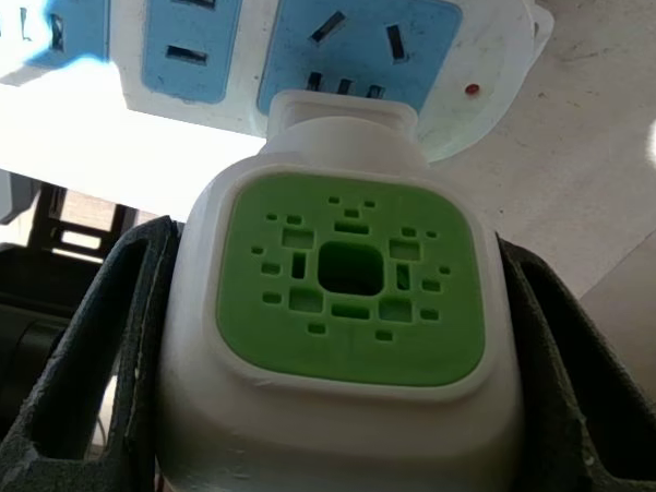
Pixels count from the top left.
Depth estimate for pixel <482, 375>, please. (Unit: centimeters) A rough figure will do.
Estimated at 10 cm.
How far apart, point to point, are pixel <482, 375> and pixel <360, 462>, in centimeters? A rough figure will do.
I'd say 2 cm.
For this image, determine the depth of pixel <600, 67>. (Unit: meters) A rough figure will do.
Looks like 0.18 m.
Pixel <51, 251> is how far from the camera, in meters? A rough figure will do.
Roughly 0.73 m from the viewpoint.
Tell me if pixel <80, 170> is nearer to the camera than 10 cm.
No
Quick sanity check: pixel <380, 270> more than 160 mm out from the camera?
No
